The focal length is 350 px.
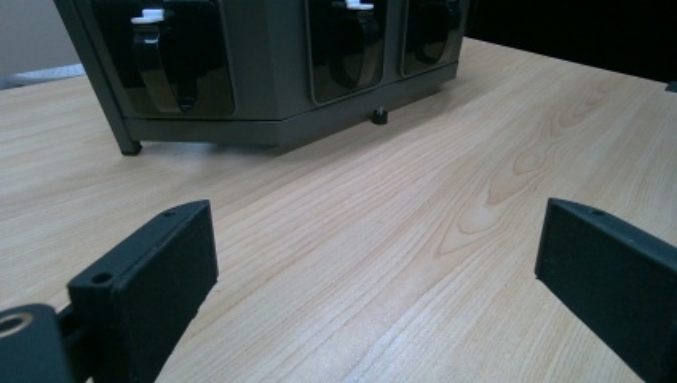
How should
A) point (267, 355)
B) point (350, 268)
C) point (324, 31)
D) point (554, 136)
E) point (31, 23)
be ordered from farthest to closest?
point (31, 23)
point (554, 136)
point (324, 31)
point (350, 268)
point (267, 355)

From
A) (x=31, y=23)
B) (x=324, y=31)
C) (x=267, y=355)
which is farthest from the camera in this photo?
(x=31, y=23)

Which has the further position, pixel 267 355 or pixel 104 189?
pixel 104 189

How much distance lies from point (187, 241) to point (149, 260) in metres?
0.013

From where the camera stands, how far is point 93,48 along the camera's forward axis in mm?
238

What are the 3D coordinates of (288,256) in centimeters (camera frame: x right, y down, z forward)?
(-3.0, 3.8, 20.7)

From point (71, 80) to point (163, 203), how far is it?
323mm

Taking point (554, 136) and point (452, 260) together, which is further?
point (554, 136)

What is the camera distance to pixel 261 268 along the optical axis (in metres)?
0.198

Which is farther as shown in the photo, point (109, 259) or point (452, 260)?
point (452, 260)

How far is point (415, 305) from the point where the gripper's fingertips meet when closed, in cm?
9.1

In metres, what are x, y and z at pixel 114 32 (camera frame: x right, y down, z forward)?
(-0.148, -0.105, 0.227)

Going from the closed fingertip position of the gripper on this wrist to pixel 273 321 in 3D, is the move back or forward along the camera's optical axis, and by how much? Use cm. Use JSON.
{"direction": "forward", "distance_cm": 5.7}

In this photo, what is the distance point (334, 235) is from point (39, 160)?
0.257 metres

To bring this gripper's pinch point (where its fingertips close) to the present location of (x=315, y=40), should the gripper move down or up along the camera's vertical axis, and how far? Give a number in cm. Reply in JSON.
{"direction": "up", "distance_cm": 11.8}

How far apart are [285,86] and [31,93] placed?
34.9 cm

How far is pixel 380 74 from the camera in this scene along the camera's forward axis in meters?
0.323

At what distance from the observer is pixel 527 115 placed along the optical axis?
1.287 feet

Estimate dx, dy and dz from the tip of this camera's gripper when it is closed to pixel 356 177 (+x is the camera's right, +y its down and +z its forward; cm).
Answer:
(0.5, -1.9, 16.3)

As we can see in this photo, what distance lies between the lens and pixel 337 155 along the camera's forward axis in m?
0.305

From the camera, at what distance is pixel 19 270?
191 millimetres

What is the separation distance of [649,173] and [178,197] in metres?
0.388

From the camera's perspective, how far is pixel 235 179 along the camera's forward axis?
0.270 m

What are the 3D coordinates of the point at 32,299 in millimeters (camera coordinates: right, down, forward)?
(-156, 55, 176)

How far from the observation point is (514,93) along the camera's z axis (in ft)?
1.476

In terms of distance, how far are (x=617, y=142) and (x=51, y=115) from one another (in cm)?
57.3

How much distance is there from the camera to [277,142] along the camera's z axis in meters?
0.272
